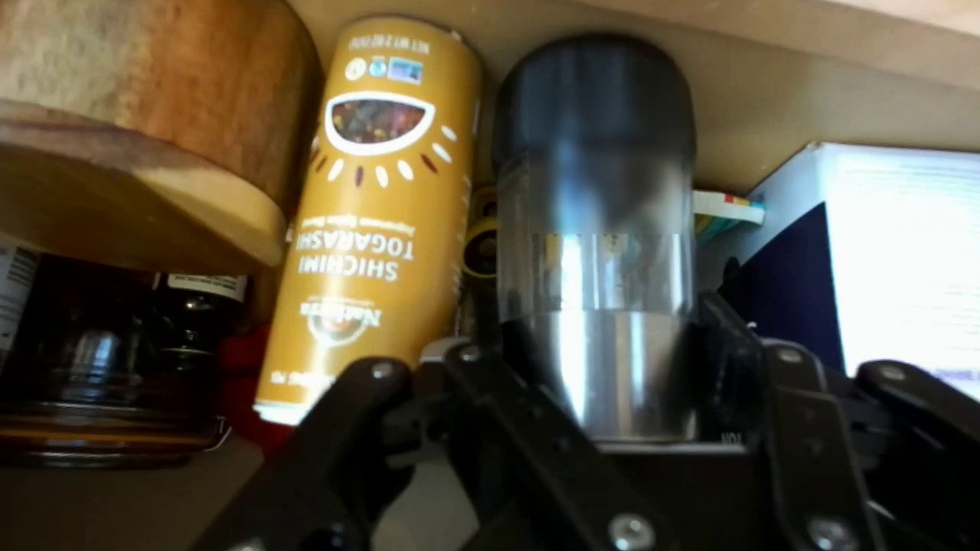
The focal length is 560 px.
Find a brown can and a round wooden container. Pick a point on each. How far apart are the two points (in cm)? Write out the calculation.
Brown can: pixel (369, 288), depth: about 13.5 cm
Round wooden container: pixel (161, 89), depth: about 12.0 cm
Gap in the image plane: about 6.0 cm
Depth gap = 13.5 - 12.0 = 1.5 cm
Total distance = sqrt(gap in the image plane^2 + depth gap^2) = sqrt(6.0^2 + 1.5^2) = 6.2 cm
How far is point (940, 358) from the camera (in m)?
0.19
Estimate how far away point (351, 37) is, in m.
0.15
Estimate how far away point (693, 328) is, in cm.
13.5
